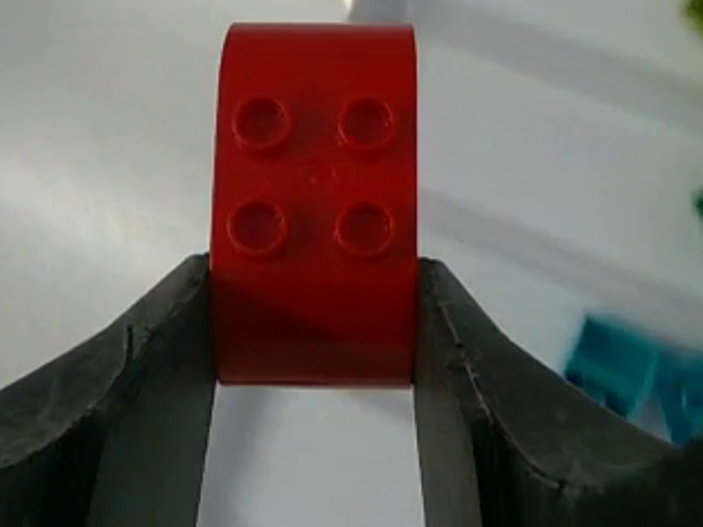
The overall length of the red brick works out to 2 inches.
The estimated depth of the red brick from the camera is 5 inches.
